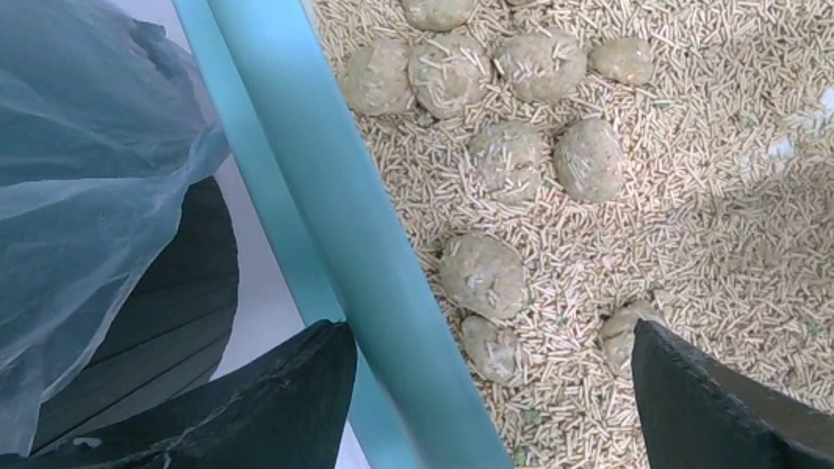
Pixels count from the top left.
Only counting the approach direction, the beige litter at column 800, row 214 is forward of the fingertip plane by 4.2 inches.
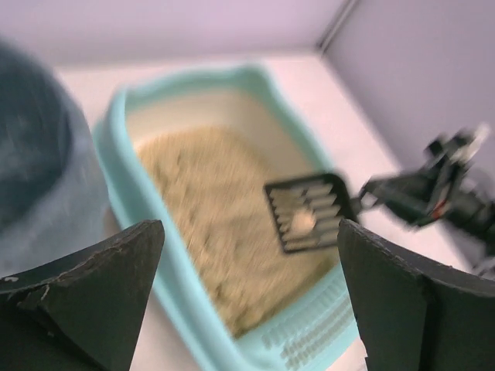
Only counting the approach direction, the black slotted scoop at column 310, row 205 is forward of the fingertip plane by 6.0 inches.
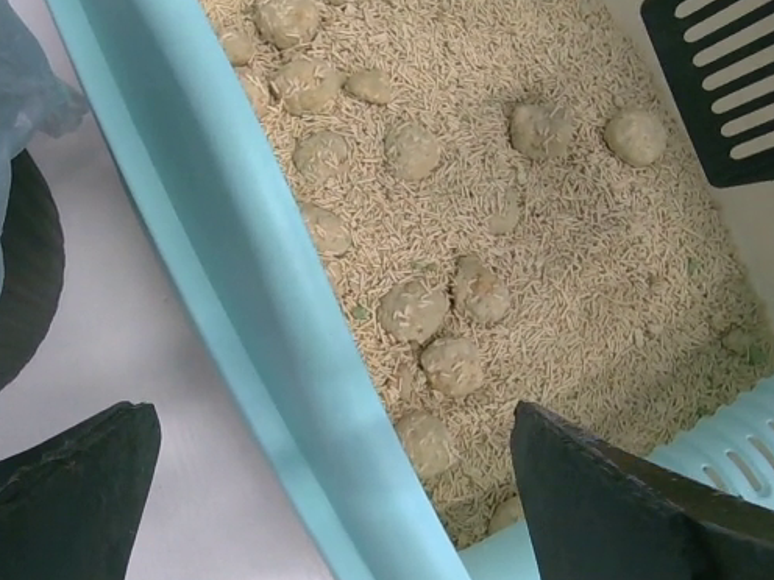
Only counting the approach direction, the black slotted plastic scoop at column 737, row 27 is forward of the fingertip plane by 7.3 inches.
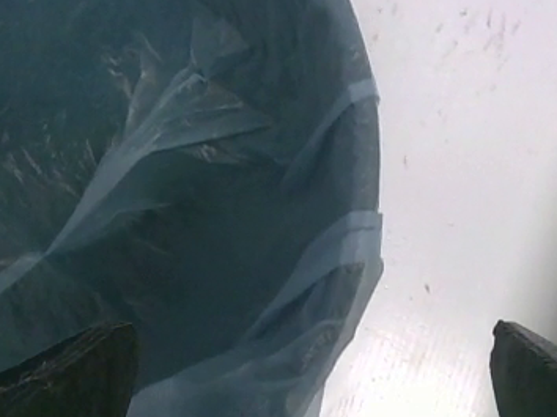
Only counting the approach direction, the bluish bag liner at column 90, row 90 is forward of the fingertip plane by 7.0 inches.
